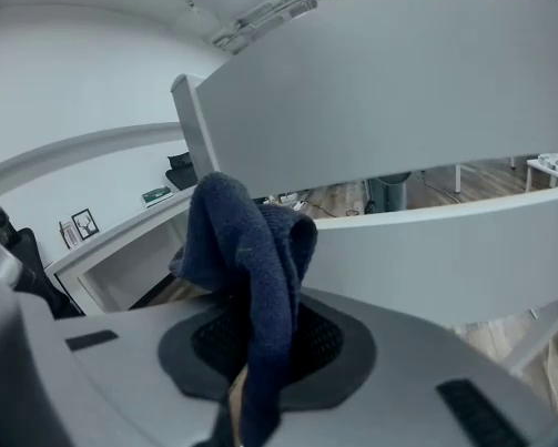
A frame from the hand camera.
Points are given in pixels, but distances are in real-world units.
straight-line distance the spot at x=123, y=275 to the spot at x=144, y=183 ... 0.8 meters
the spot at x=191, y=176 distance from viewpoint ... 1.5 meters
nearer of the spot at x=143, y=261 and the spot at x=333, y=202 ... The spot at x=143, y=261
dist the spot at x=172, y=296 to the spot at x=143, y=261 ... 0.4 meters
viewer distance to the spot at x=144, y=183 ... 1.3 meters
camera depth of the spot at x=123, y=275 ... 1.1 meters
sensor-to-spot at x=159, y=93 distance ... 1.2 meters
